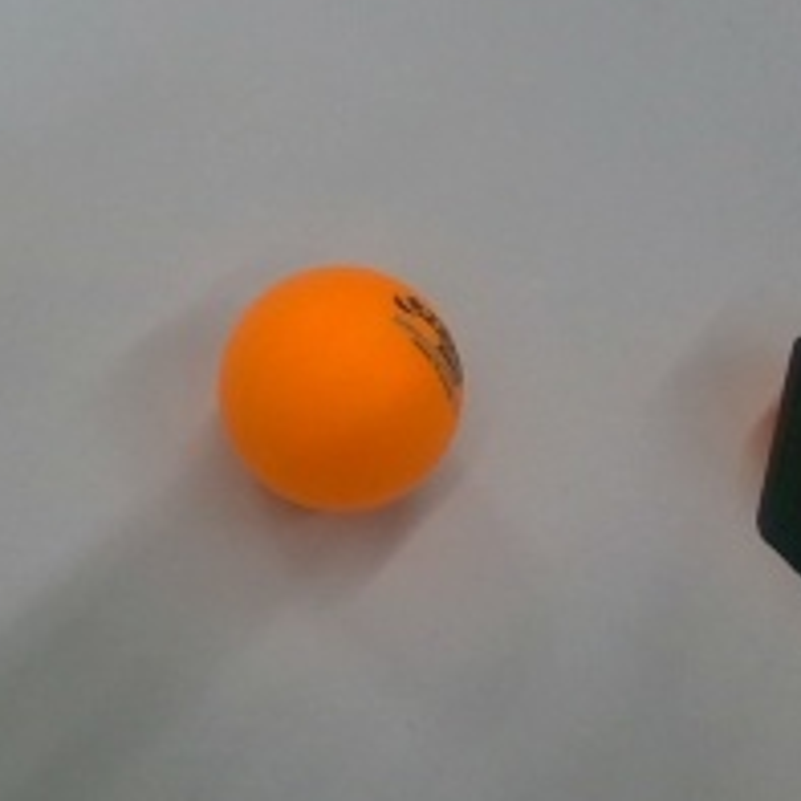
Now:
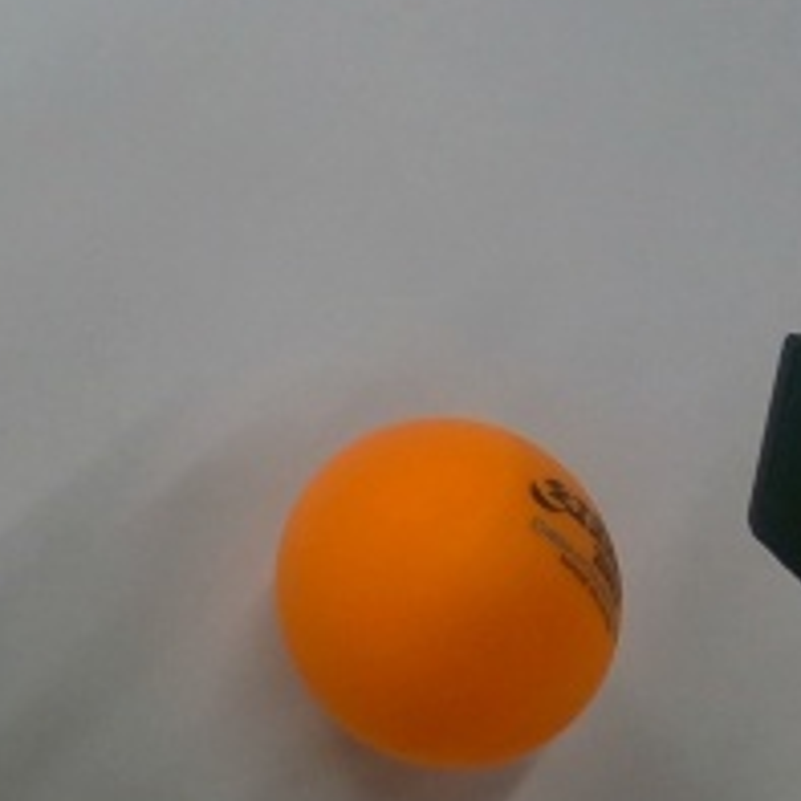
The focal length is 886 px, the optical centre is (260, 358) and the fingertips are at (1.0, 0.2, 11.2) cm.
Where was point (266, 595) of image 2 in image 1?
[213, 414]
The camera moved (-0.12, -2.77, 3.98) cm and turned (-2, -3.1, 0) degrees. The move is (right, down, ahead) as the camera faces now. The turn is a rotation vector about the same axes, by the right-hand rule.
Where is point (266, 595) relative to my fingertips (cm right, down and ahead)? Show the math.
Match in image 1: (213, 414)
Lens distortion: small
With the camera's turn undone = (213, 414) rotated by (2, 3.1, 0) degrees = (261, 383)
Parallax in y = 383 - 595 = -212 px
Pixels from centre = 383 - 358 = 25 px
Depth = (focal length · move down - pixels from centre · move ahead) / parallax = (886 · (-2.77) - 25 · 3.98) / (-212) = (-2454.22 - 99.5) / (-212) = -2553.72 / (-212) = 12.0 cm
Right of the camera = (x - centre x) · depth / focal length = (266 - 260) · 12.0 / 886 = 0.1 cm
Down from the camera = (y - centre y) · depth / focal length = (595 - 358) · 12.0 / 886 = 3.2 cm
Offset = (right, down, depth) - fingertips = (0.1, 3.2, 12.0) - (1.0, 0.2, 11.2) = (-0.9, 3.0, 0.8) cm
If I closed now, would that point be between the fingertips? no
